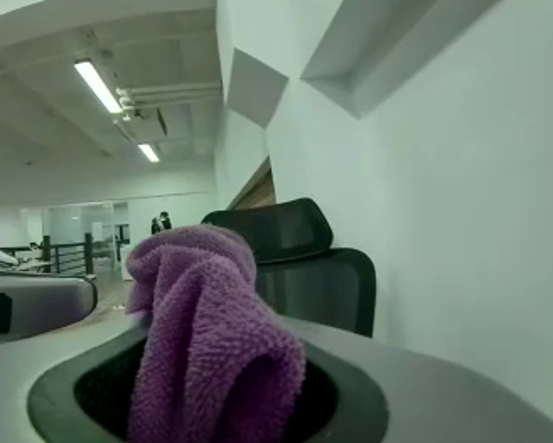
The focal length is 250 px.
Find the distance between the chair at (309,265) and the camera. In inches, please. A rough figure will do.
27 in
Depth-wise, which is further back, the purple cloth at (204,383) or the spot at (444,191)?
the spot at (444,191)
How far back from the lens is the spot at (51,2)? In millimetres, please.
599 mm
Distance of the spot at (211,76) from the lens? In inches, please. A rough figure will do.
118 in
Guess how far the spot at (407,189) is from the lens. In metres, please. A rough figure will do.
0.65 m
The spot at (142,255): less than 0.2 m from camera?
yes
